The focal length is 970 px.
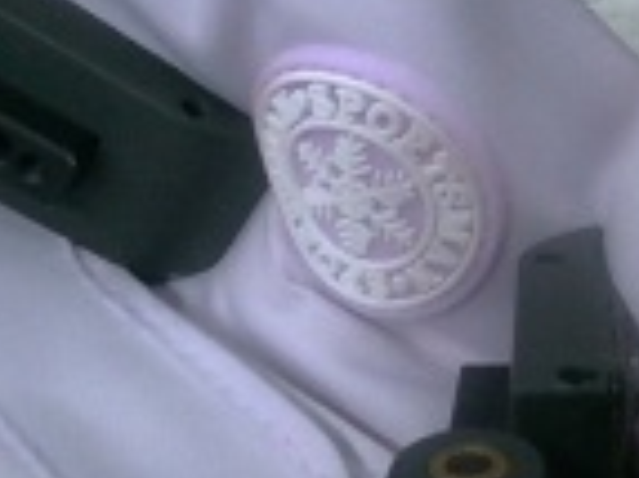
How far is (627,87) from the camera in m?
0.088

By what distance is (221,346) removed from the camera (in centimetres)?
14.5

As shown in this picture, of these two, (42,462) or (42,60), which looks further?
(42,462)

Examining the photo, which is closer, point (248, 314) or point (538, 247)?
point (538, 247)

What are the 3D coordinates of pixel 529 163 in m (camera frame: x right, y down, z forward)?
(0.021, -0.008, 0.096)

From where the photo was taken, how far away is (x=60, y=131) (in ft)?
0.314

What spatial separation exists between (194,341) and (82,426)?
1.8cm

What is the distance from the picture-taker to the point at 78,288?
0.532 feet

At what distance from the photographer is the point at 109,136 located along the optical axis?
0.097 metres

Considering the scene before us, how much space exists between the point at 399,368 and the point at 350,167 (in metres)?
0.038

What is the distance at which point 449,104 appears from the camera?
0.095 meters

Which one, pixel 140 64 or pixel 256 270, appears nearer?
pixel 140 64

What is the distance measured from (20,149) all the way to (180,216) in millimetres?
16

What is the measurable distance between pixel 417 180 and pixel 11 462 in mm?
74

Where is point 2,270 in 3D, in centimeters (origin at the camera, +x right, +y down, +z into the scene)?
(-4.7, 0.5, 16.5)

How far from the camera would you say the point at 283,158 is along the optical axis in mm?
102

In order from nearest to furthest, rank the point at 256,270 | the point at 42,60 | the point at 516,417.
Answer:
the point at 516,417 → the point at 42,60 → the point at 256,270

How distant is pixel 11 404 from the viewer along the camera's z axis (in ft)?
0.479

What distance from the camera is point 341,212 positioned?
105 mm

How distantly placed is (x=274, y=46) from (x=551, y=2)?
2.8 centimetres

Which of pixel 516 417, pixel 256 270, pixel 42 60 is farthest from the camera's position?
pixel 256 270

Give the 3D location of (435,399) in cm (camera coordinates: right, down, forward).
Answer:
(1.5, 2.1, 12.8)

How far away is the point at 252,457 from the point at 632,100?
74mm
